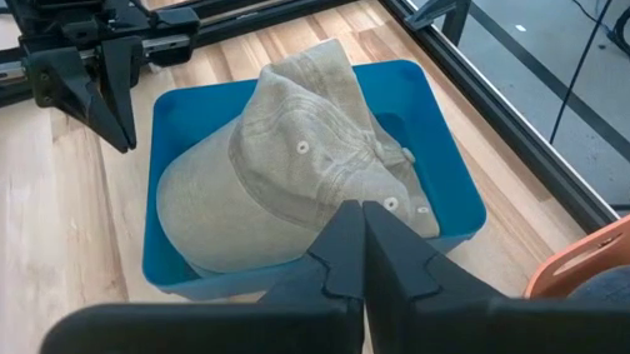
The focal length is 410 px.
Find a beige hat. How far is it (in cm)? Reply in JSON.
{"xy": [305, 154], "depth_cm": 25.3}
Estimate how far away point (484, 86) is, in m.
0.45
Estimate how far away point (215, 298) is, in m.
0.32
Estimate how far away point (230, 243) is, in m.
0.32
